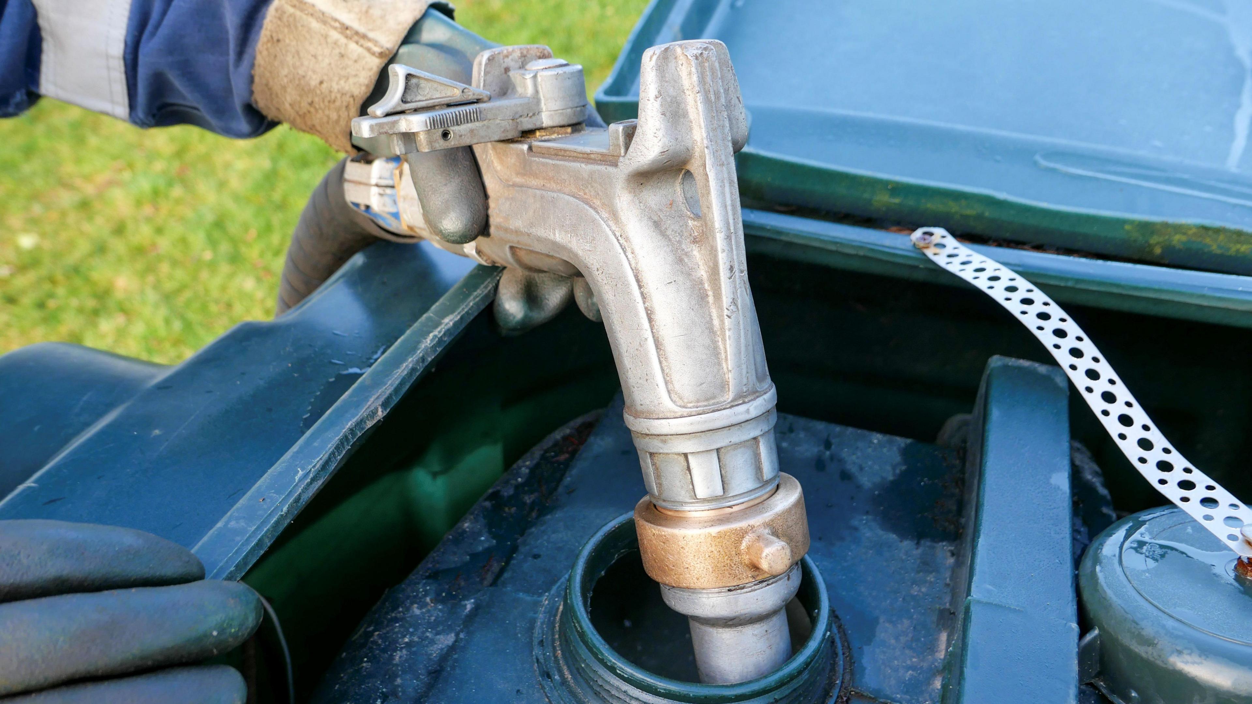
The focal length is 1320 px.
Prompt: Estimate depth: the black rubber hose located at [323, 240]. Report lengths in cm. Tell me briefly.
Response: About 62.5 cm from the camera.

